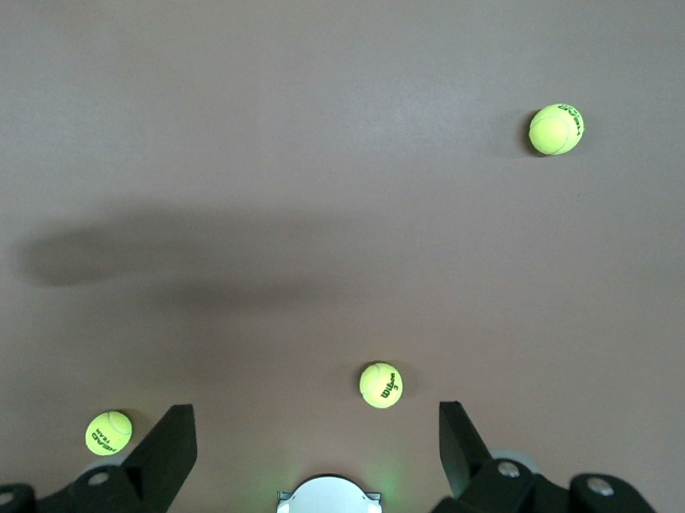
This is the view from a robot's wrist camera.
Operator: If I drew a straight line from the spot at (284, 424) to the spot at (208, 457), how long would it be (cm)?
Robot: distance from the spot at (284, 424) to the spot at (208, 457) is roughly 16 centimeters
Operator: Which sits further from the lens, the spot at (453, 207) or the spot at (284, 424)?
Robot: Between the spot at (284, 424) and the spot at (453, 207), the more distant from the lens is the spot at (284, 424).
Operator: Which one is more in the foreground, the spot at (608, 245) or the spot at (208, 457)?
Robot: For the spot at (608, 245) versus the spot at (208, 457), closer to the camera is the spot at (608, 245).
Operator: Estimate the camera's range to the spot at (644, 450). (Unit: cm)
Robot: Along the camera's viewing axis, the spot at (644, 450) is 72 centimeters out.
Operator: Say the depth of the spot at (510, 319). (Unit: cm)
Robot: Measured from the camera, the spot at (510, 319) is 66 centimeters away.
